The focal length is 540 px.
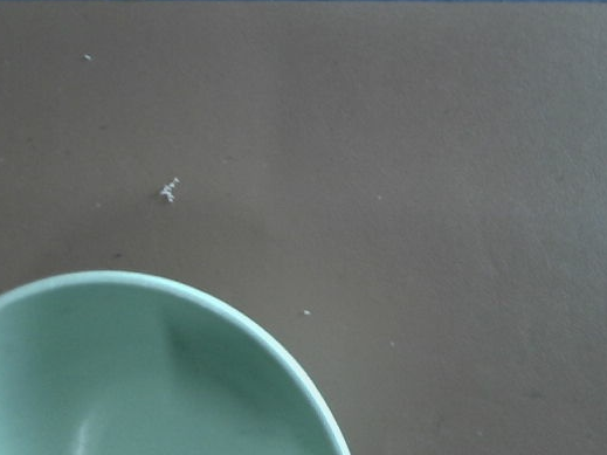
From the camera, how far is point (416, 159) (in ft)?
0.612

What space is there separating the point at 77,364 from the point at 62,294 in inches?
1.02

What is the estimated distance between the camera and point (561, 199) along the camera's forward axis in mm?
180

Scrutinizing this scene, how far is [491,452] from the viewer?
0.179 metres

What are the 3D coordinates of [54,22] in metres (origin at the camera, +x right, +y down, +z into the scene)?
(-0.095, -0.078, 0.204)

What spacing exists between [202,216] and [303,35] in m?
0.074

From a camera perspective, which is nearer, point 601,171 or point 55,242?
point 601,171

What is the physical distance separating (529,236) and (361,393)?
7.7 cm

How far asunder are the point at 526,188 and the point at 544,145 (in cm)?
1.6

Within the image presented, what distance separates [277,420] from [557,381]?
93 millimetres

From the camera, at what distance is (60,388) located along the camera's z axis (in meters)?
0.178

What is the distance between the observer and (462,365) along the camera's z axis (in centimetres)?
18.1

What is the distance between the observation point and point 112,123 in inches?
7.86

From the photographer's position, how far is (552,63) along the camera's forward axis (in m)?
0.183

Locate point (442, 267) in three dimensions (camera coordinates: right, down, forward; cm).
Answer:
(4.7, 1.3, 18.4)

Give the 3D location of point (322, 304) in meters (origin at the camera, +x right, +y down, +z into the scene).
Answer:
(0.006, 0.027, 0.187)

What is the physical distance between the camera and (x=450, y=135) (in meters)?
0.186

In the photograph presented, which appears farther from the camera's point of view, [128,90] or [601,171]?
[128,90]

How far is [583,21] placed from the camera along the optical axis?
0.183m

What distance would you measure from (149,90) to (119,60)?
0.017 metres

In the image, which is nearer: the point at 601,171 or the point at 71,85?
the point at 601,171
